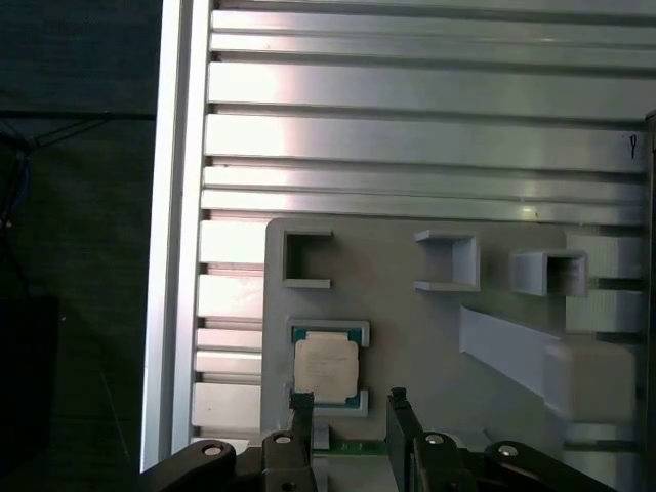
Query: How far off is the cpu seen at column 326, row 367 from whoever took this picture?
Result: about 0.276 metres
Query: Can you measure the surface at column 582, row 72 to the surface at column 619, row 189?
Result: about 0.092 metres
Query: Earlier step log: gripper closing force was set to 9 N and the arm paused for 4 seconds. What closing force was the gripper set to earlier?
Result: The gripper closing force was set to 9 N.
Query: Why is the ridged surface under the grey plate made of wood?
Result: It isn't wood; the ridged surface is shiny, silvery metal.
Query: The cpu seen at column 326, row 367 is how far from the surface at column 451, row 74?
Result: about 0.234 metres
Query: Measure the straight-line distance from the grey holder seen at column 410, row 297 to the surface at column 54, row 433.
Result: about 1.283 metres
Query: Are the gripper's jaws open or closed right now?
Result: The gripper is open, with a clear gap between its two black fingers.
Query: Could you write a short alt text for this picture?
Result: A black robot gripper reaches over a grey plate with a square chip and several plastic holders, set on a ridged metal table.
